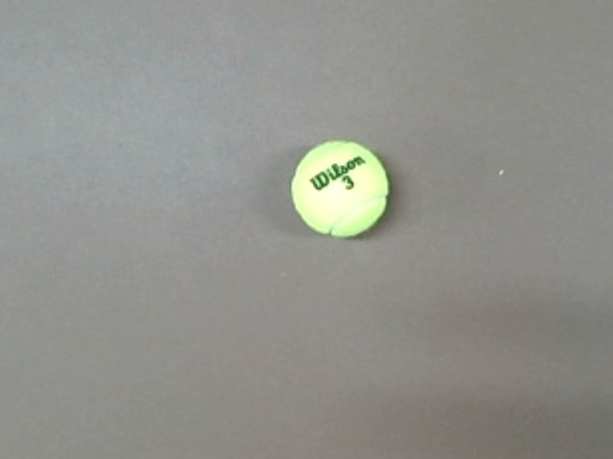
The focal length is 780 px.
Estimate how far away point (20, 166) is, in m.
0.601
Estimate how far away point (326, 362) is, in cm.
61.0
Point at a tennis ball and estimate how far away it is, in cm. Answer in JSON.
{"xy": [338, 182], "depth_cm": 53.4}
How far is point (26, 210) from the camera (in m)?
0.605
